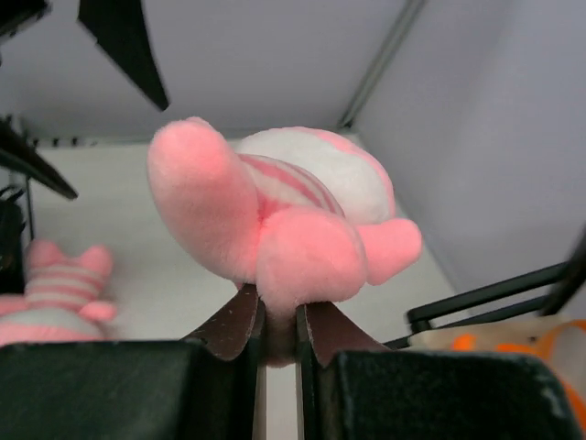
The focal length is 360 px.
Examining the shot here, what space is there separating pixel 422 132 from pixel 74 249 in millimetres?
698

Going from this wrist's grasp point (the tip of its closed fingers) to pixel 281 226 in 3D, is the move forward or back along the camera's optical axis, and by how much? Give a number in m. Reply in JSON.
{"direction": "back", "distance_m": 0.044}

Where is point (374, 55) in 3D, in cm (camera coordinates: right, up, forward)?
(19.0, 38.8, 82.6)

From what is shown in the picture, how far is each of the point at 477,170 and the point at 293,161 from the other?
2.157ft

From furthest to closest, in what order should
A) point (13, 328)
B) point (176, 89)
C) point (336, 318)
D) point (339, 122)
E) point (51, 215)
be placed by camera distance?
1. point (339, 122)
2. point (176, 89)
3. point (51, 215)
4. point (13, 328)
5. point (336, 318)

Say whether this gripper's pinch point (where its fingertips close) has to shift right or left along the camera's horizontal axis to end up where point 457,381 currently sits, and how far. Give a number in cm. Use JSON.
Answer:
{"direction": "right", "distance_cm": 1.9}

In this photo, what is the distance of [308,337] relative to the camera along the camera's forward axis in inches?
3.00

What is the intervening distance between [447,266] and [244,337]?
2.529 feet

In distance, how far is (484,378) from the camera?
3.2cm

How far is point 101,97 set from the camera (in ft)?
2.162

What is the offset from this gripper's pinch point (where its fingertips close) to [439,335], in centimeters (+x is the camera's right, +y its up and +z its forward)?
(15.8, -9.7, 22.5)

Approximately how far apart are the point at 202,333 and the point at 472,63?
2.469 ft

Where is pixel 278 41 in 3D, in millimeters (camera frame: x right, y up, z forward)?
(-28, 357, 702)

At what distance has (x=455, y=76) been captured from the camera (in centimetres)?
69.3

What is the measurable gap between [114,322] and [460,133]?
2.258ft

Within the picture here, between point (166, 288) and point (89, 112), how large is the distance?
387 millimetres

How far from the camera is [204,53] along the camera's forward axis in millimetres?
664

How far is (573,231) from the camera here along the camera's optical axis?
559mm

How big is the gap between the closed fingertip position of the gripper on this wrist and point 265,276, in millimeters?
46

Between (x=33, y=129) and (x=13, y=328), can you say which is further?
(x=33, y=129)

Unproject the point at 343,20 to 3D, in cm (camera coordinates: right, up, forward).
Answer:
(10.3, 40.8, 71.8)

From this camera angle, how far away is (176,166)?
0.300 feet

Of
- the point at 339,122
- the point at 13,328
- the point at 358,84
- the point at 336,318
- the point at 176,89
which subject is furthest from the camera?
the point at 339,122

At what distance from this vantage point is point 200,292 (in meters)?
0.555

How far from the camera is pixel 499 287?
36.6 cm

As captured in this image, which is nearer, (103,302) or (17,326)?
(17,326)

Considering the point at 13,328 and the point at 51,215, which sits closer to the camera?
the point at 13,328
